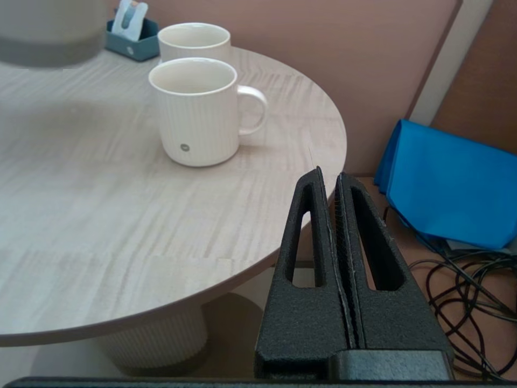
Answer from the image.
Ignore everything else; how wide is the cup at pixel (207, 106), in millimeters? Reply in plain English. The real width of the cup at pixel (207, 106) is roughly 119 millimeters.
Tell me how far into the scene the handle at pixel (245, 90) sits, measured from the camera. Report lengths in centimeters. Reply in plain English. The distance from the camera to the handle at pixel (245, 90) is 39.2 centimeters.
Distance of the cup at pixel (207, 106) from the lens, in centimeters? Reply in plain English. In camera coordinates, the cup at pixel (207, 106) has a depth of 35.9 centimeters.
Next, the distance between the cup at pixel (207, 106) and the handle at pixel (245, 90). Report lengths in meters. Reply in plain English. Going straight from the cup at pixel (207, 106) to the handle at pixel (245, 90) covers 0.055 meters.
